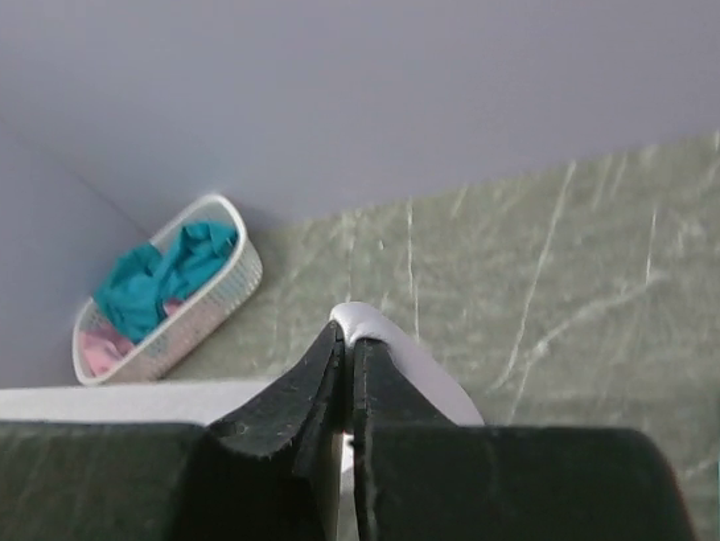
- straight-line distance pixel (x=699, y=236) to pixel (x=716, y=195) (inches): 2.3
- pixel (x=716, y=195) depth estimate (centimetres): 55.5
